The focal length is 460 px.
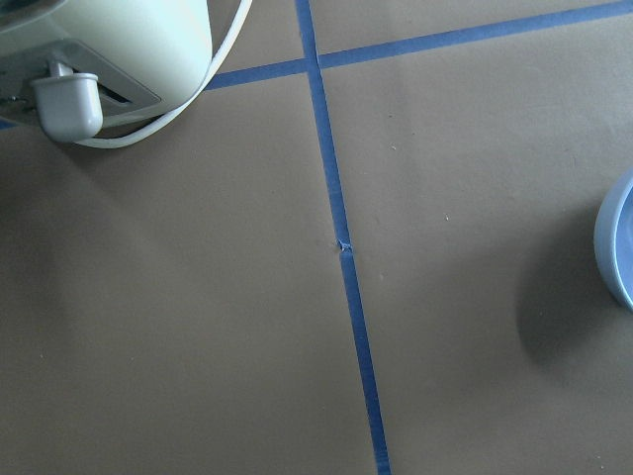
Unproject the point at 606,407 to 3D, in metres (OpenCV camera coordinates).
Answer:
(0.214, 0.123, 0.338)

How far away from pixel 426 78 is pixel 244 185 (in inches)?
5.93

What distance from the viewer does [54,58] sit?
0.624 feet

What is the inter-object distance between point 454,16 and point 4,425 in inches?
17.54

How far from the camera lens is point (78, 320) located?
338mm

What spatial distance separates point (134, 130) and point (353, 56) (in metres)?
0.164

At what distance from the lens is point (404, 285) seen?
1.100ft

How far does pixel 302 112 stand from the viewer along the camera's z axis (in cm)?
32.9

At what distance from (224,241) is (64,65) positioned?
16.3 centimetres

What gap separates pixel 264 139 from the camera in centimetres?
33.0

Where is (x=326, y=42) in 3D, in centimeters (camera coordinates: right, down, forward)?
(0.7, -14.1, 32.7)

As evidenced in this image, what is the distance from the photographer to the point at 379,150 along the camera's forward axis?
330 mm

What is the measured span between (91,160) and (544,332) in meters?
0.352

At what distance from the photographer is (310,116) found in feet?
1.081

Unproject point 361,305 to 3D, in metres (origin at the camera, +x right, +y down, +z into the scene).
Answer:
(0.033, 0.048, 0.336)

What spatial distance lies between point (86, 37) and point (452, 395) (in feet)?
1.034

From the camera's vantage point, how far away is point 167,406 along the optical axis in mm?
341

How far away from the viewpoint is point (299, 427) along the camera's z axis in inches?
13.43
